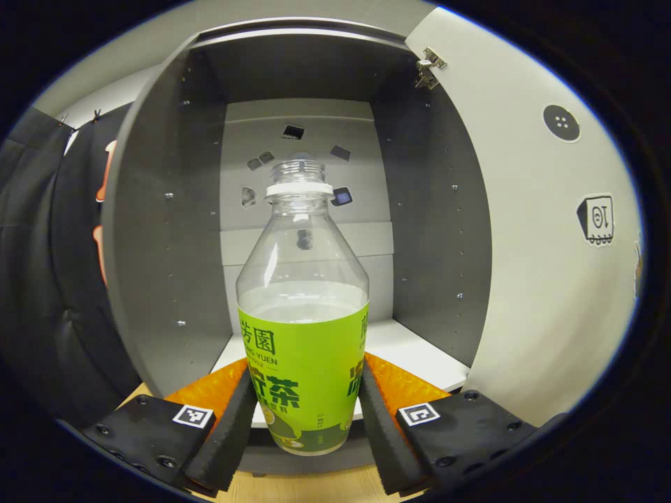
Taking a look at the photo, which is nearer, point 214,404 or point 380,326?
point 214,404

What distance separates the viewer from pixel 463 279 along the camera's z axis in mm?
254

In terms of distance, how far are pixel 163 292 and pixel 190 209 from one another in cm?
14.7

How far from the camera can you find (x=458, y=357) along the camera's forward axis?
241 mm

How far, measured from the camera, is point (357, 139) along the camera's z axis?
1.542 feet

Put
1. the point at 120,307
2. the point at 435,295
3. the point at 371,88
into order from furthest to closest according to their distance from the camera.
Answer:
the point at 371,88 > the point at 435,295 > the point at 120,307

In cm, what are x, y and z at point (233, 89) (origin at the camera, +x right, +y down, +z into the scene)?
(-21.6, -42.7, 34.1)

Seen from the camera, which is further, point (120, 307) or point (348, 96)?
point (348, 96)

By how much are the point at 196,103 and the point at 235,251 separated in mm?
329

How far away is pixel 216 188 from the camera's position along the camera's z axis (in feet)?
1.239

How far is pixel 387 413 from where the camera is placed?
0.228 ft

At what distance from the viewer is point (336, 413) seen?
0.088 m

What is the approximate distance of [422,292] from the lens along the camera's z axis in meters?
0.359

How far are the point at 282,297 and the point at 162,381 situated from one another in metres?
0.196

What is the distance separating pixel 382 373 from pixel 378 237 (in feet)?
1.232

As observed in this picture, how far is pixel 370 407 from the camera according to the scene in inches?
3.22

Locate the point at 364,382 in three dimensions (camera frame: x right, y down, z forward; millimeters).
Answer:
(18, 80, 101)

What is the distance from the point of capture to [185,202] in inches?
9.59

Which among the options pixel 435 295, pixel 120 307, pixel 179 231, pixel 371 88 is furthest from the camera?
pixel 371 88

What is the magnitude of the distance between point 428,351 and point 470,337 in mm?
88

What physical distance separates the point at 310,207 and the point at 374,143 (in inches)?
18.75

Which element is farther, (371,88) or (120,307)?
(371,88)

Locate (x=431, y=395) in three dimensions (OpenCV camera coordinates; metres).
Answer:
(0.049, 0.077, 0.078)
